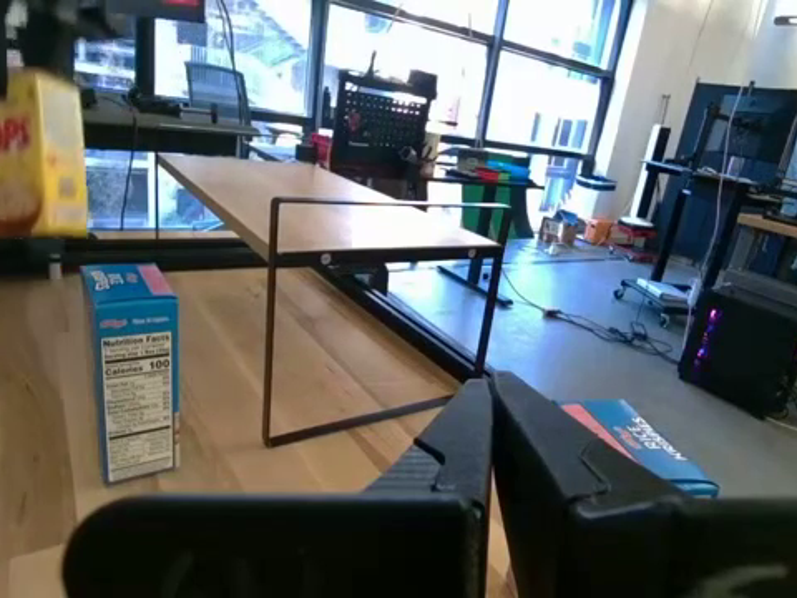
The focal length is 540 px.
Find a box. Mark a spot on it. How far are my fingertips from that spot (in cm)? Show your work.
Where the fingertips would meet: pixel (494, 389), depth ≈ 10.9 cm
Box: pixel (130, 296), depth ≈ 30.5 cm
Ahead = object depth - fingertip depth = 30.5 - 10.9 = 19.6 cm
Right of the fingertips ≈ -18.8 cm
Down from the fingertips ≈ -1.9 cm
Distance = sqrt(ahead^2 + right^2 + down^2) = sqrt(19.6^2 + (-18.8)^2 + (-1.9)^2) = 27.2 cm
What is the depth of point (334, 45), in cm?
354.1
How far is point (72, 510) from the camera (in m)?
0.31
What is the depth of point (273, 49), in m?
3.34
